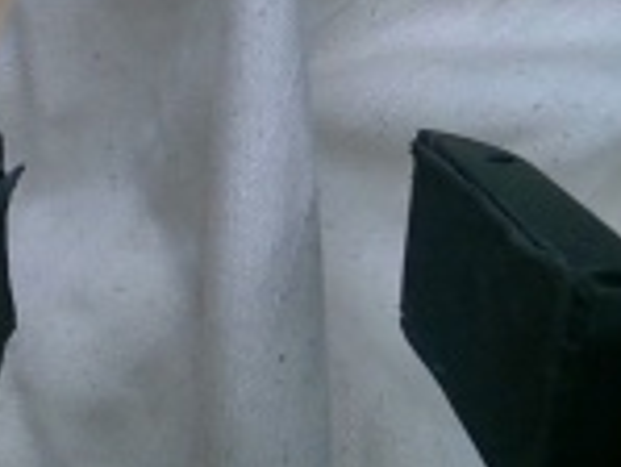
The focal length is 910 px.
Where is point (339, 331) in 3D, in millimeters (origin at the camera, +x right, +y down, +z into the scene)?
(4, 16, 158)

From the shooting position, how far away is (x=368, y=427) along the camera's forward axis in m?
0.154

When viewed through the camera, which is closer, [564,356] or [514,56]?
[564,356]

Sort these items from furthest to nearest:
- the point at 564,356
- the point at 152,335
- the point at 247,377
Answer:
the point at 152,335, the point at 247,377, the point at 564,356

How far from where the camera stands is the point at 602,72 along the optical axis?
0.166 m

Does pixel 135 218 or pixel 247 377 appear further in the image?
pixel 135 218

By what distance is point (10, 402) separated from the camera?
0.149 meters

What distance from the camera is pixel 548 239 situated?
83mm

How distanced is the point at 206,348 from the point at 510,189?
38mm

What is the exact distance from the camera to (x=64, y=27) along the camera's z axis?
0.163 m

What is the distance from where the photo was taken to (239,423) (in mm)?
102

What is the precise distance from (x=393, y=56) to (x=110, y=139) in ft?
0.174

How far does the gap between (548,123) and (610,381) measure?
3.44 inches

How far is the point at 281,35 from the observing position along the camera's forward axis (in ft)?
0.355

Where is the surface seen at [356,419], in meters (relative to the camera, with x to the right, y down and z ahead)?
(0.006, 0.030, 0.154)

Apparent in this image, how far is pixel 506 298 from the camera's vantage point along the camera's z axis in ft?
0.286

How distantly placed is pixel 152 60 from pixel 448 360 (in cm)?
8.6

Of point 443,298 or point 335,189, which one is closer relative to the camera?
point 443,298

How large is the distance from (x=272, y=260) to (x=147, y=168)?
0.203 ft

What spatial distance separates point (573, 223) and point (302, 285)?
0.104 feet

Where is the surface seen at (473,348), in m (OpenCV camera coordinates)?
(0.015, 0.011, 0.093)

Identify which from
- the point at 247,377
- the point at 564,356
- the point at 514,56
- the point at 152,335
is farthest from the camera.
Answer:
the point at 514,56

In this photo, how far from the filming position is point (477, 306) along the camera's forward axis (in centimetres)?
9.2
